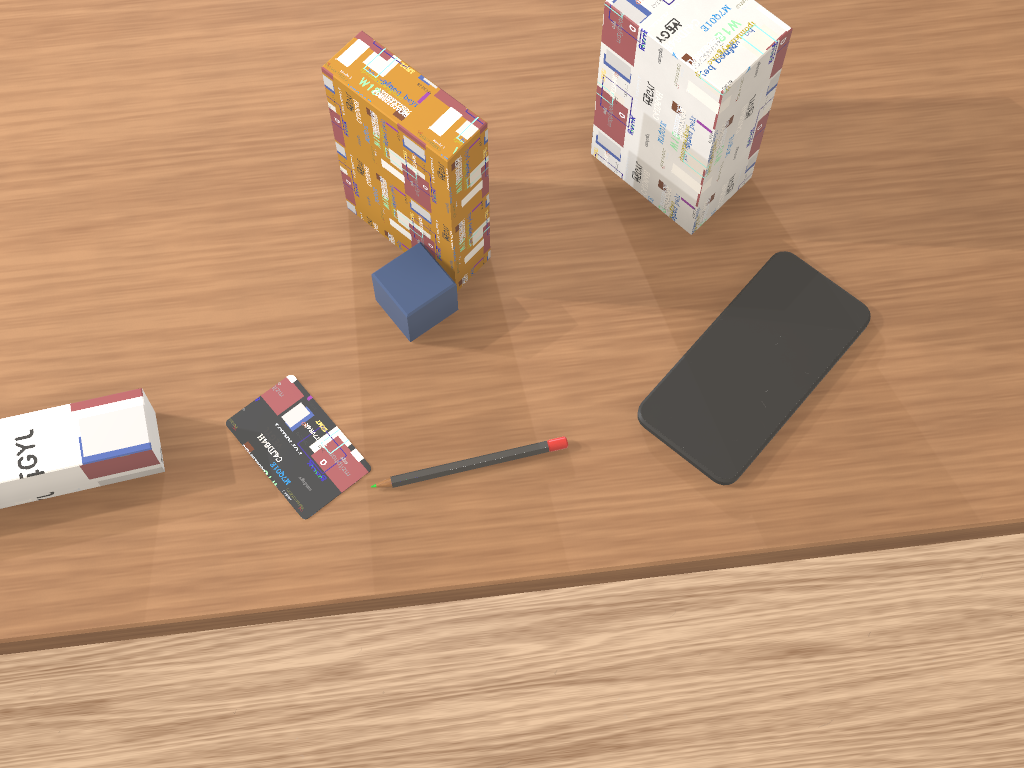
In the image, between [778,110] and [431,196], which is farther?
[778,110]

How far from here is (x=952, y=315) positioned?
1.01 metres

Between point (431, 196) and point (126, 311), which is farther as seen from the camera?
point (126, 311)

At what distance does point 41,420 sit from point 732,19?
1.578 feet

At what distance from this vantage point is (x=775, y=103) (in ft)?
3.53

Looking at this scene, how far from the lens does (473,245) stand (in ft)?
3.23

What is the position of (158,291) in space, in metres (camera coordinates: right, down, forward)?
(-0.235, -0.061, 1.016)

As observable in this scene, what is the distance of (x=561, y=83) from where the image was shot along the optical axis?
1083 mm

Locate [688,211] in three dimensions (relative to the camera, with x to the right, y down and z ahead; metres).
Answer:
(0.117, -0.114, 1.013)

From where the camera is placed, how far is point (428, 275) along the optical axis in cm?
97.8

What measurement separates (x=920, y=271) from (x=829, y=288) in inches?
2.62

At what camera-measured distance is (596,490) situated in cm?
96.1

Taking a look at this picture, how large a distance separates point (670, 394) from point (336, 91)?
11.12 inches

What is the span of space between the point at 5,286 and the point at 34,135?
118 millimetres

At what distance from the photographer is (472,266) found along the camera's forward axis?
3.312ft

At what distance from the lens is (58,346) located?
100.0 centimetres

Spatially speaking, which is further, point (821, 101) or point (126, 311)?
point (821, 101)
